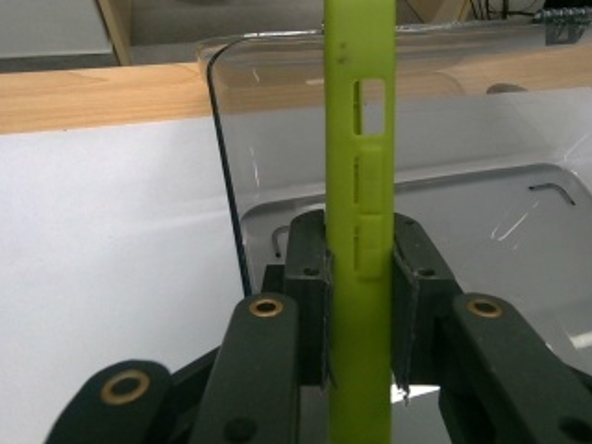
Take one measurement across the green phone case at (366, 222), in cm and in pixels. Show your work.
Physical size ≈ 1.5 cm
Endpoints: (326, 222), (393, 222)
Apparent size = 393 - 326 = 67 px
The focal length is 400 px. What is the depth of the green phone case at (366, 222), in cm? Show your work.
Distance from the camera = focal length × physical size / apparent size = 400 × 1.5 / 67 = 9.0 cm
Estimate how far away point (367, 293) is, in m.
0.092
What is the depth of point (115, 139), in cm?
25.0
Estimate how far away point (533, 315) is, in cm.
20.0
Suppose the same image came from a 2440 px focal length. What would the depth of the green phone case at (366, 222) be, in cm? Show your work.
Distance from the camera = focal length × physical size / apparent size = 2440 × 1.5 / 67 = 54.6 cm
